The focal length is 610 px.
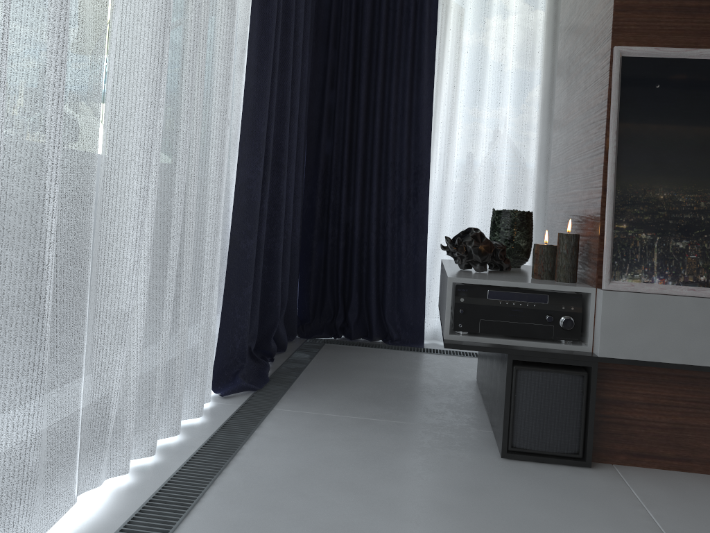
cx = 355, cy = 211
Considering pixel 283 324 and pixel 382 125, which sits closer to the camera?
pixel 283 324

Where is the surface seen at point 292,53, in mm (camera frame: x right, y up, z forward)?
(-281, 718, 2774)

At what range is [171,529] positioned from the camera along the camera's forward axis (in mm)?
1257

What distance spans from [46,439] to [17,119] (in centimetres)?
60

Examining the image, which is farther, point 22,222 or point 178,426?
point 178,426

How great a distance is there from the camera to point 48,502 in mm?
1181

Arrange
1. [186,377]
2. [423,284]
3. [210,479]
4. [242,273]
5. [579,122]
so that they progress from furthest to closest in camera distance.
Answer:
[423,284] > [242,273] > [579,122] > [186,377] > [210,479]

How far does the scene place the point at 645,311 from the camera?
171 centimetres

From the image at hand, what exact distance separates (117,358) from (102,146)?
0.47 metres

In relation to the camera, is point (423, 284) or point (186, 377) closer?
point (186, 377)

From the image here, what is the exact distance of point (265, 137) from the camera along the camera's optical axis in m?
2.35

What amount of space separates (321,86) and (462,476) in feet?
7.38

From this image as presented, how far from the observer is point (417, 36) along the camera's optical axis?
3.30m

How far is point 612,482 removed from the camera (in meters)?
1.64

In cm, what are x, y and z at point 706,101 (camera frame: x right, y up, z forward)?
(100, 31, 174)

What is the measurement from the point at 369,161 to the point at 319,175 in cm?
29

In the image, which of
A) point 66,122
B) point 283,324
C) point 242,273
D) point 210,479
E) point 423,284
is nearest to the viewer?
point 66,122

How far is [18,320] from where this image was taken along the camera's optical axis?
1.05m

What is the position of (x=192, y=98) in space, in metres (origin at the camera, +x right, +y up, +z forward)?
(-0.44, 0.31, 1.66)

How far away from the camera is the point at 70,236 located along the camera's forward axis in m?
1.20

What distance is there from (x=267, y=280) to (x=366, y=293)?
802mm

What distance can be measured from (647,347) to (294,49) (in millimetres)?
1888

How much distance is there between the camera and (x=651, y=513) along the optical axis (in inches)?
58.2
